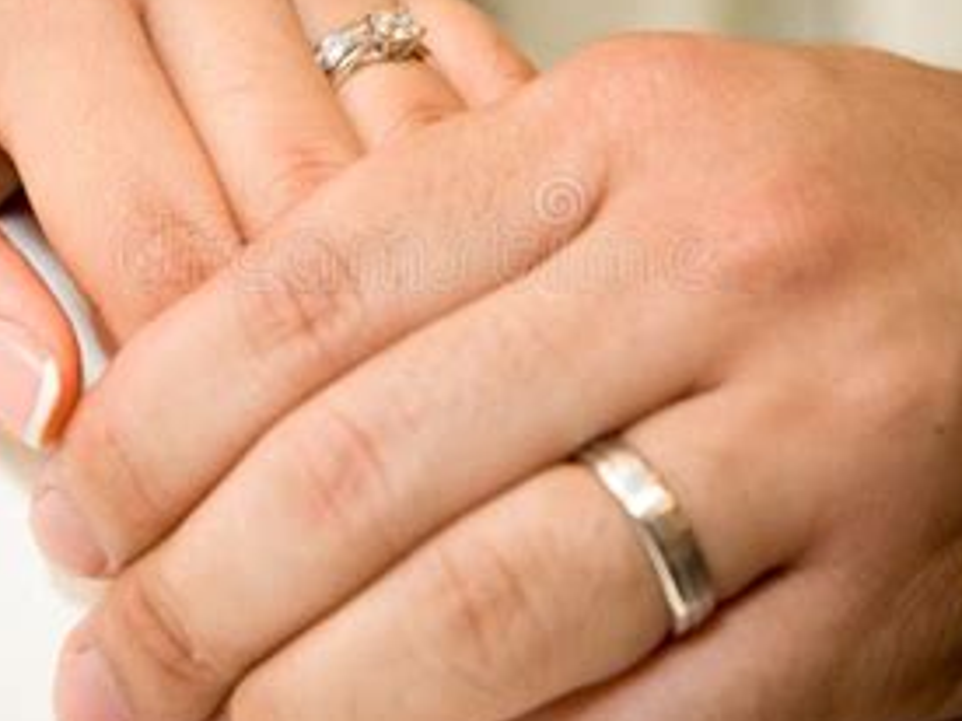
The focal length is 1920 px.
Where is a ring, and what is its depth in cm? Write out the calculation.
Location: (655, 530)
Edge pixels: (606, 439), (704, 621)
Size in the image = sqrt((704 - 606)**2 + (621 - 439)**2) = 207 px
Actual size ~ 2.1 cm
Distance = focal length * actual size / size in the image = 1920 * 2.1 / 207 = 19.5 cm
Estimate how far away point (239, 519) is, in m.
0.200
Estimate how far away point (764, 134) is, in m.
0.213
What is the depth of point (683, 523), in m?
0.195
